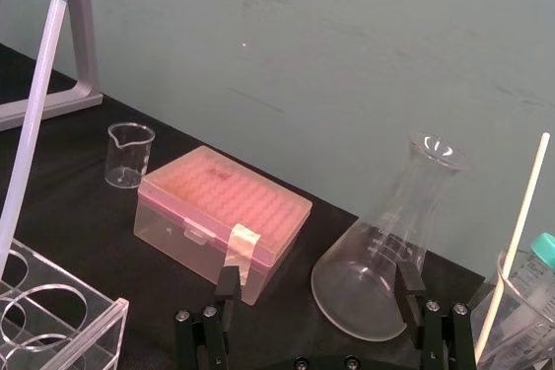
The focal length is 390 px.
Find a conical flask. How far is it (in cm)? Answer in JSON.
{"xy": [354, 275], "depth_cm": 28.3}
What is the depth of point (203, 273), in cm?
29.2
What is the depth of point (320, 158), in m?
0.720
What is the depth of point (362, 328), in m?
0.283
